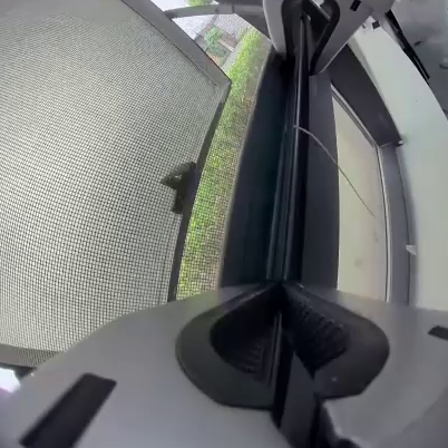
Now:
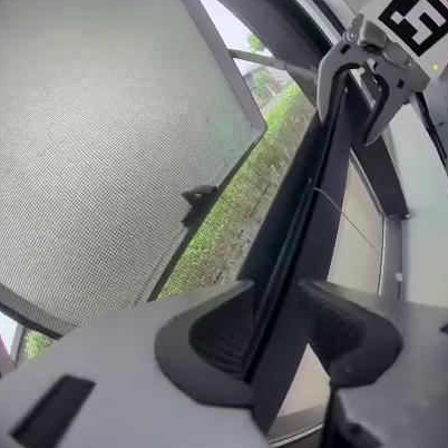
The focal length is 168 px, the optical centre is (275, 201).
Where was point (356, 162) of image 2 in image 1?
[337, 96]
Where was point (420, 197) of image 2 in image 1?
[410, 121]
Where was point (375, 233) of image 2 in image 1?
[369, 166]
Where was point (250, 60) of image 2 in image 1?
[192, 15]
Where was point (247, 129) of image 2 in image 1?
[211, 90]
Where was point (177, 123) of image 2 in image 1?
[132, 108]
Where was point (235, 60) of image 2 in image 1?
[175, 21]
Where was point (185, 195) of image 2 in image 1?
[166, 181]
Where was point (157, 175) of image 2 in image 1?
[130, 170]
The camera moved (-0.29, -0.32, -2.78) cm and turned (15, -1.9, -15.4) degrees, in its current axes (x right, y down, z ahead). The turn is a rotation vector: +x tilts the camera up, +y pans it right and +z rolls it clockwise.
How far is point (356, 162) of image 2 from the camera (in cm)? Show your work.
Same point in image 1: (337, 96)
Lens distortion: too large to triangulate
Estimated depth: about 62.2 cm
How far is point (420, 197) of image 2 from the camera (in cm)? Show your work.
Same point in image 1: (410, 121)
Lens distortion: too large to triangulate
Estimated depth: about 73.5 cm
